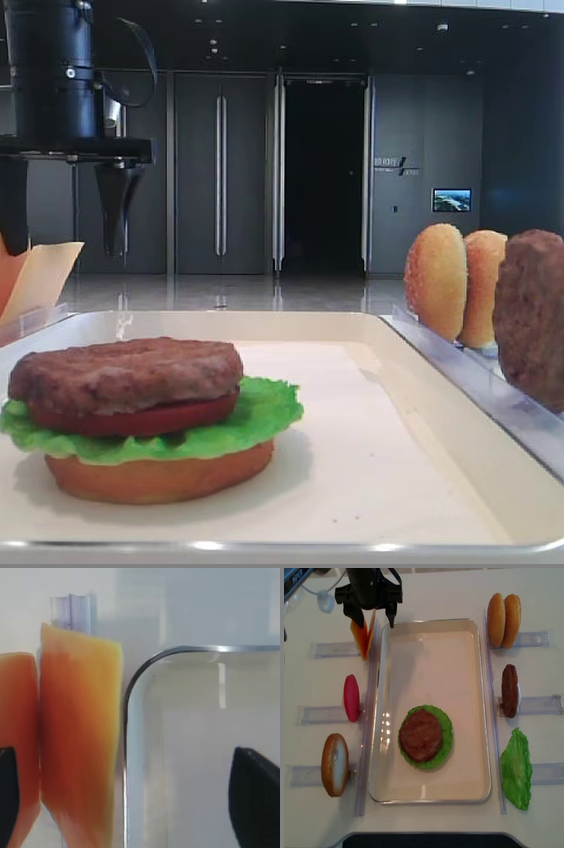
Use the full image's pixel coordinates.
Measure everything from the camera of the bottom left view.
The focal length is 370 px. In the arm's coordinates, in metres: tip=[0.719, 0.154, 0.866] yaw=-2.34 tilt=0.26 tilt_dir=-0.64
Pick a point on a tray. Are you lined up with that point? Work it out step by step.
Tray: pixel (139, 673)
Where the gripper would land: (123, 762)
Error right in the picture ≈ 0.007 m
Error up in the picture ≈ 0.021 m
Picture right, in the arm's axes = (cos(yaw), sin(yaw)) = (cos(-2.34), sin(-2.34)) = (-0.696, -0.718)
Picture up, in the arm's axes = (-sin(yaw), cos(yaw)) = (0.718, -0.696)
Move = error right × picture right + error up × picture up = 0.007 × (-0.696, -0.718) + 0.021 × (0.718, -0.696) = (0.010, -0.020) m
Goal = tip + move = (0.719, 0.154) + (0.010, -0.020) = (0.729, 0.134) m
Distance to move = √(0.010² + (-0.020)²) = 0.022 m
Lined up (within 0.02 m)? 0.022 ≥ 0.02, so no
